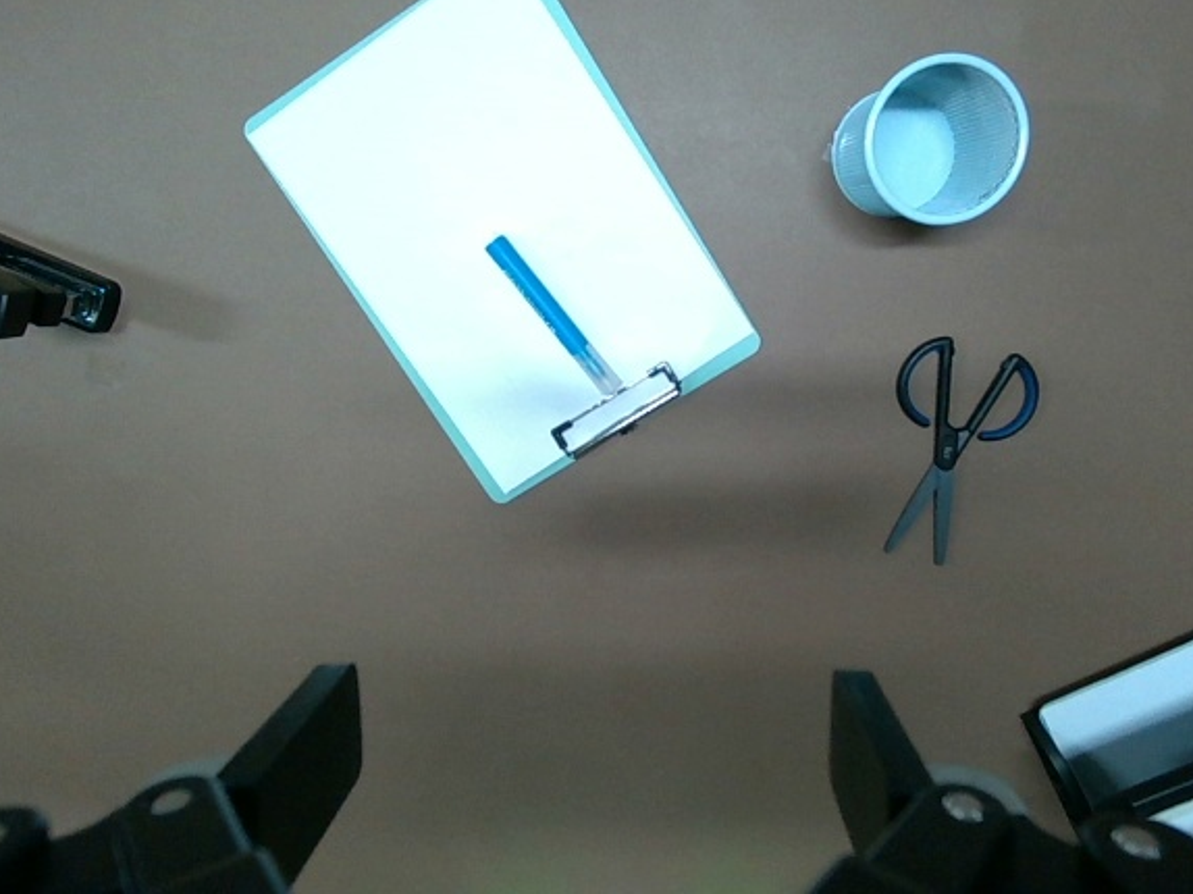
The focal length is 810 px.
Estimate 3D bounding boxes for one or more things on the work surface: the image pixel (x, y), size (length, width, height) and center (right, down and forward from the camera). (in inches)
- blue mesh pen cup: [946, 138]; [3.8, 3.5, 3.9]; [7.6, -7.1, 18.1] in

